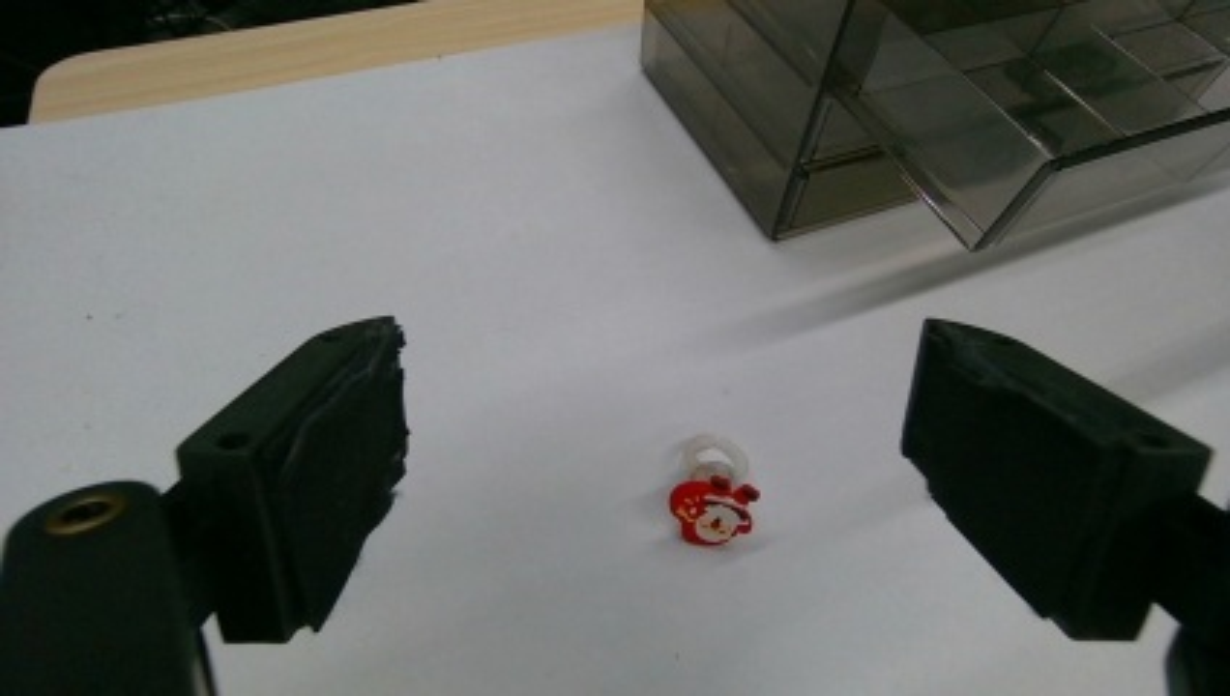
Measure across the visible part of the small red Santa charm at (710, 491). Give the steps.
Actual span ≈ 1.9 cm
Endpoints: (682, 484), (750, 501)
Apparent span = √((750 - 682)² + (501 - 484)²) = 70 px
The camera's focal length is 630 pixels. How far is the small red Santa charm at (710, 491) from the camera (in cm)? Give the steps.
Distance = focal length · actual span / apparent span = 630 · 1.9 / 70 = 17.1 cm
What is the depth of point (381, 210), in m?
0.258
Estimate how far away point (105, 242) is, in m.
0.241
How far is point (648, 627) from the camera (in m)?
0.172
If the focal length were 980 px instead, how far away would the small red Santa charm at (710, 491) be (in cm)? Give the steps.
Distance = focal length · actual span / apparent span = 980 · 1.9 / 70 = 26.6 cm
